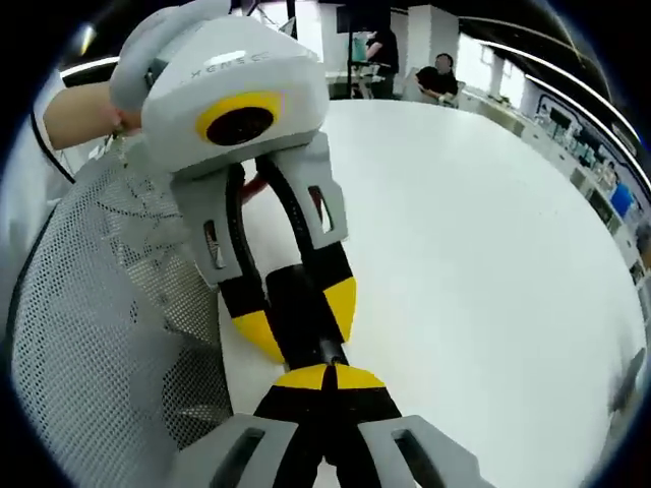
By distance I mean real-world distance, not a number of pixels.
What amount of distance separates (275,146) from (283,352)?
0.407 ft

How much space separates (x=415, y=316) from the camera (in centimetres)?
15.5

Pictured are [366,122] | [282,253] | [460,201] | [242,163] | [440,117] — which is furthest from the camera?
[440,117]

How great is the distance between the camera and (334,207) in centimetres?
11.8

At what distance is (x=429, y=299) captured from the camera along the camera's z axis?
0.534 ft

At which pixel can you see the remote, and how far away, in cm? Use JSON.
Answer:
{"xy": [298, 313], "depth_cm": 14.8}

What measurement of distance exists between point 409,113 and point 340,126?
0.959 ft

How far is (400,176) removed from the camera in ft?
0.892

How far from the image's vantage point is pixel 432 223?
21.6 centimetres

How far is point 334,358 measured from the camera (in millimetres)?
129

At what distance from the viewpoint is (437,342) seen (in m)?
0.141

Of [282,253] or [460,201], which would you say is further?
[460,201]

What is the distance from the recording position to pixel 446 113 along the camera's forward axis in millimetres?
576

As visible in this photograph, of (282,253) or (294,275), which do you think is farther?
(282,253)

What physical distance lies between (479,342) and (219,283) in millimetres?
196

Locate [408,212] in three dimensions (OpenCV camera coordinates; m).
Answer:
(0.090, -0.053, 0.225)

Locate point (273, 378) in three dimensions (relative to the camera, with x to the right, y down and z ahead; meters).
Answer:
(-0.038, 0.083, 0.130)

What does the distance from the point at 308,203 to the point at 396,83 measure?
2.636 meters
